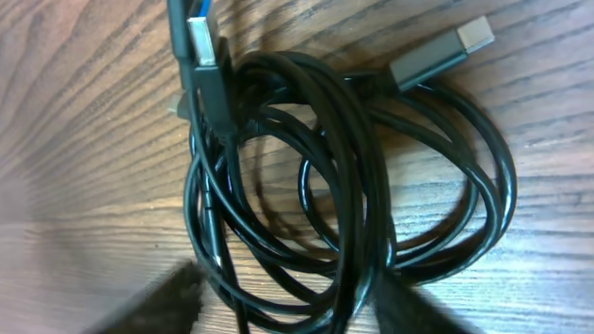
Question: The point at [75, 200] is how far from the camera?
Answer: 223 millimeters

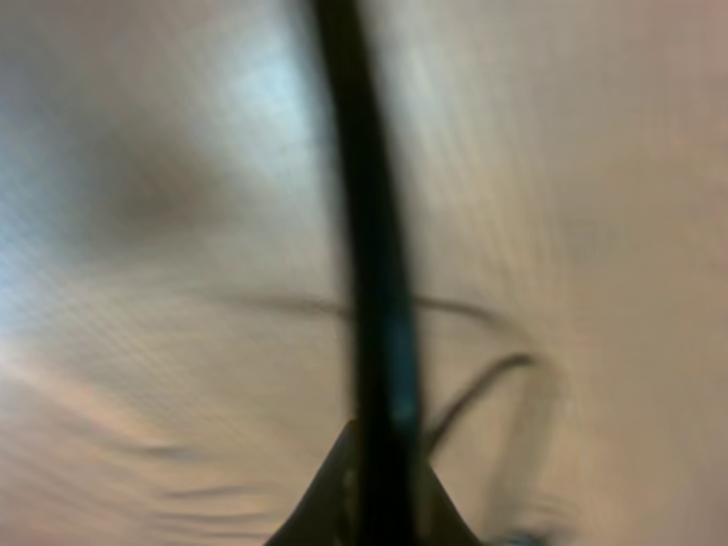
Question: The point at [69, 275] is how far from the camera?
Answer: 150 millimeters

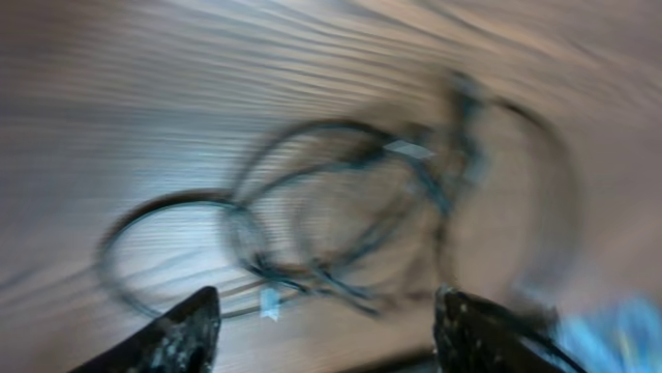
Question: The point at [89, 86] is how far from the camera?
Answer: 141 millimeters

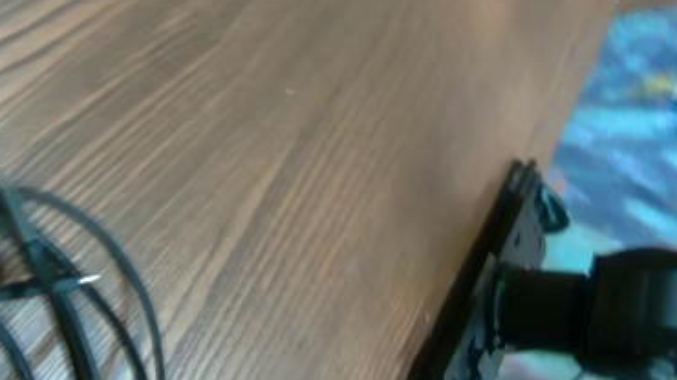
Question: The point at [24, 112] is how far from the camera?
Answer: 219 millimeters

